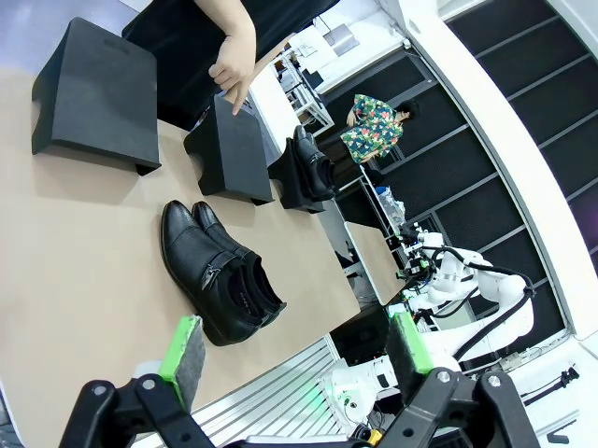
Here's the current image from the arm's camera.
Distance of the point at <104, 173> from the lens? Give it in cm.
approx. 49.9cm
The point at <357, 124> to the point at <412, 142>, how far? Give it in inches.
approx. 78.3in
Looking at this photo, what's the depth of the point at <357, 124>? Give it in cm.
approx. 336.0cm
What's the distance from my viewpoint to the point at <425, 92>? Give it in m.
approx. 4.827m
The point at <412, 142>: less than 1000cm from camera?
yes
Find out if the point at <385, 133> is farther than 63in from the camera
yes
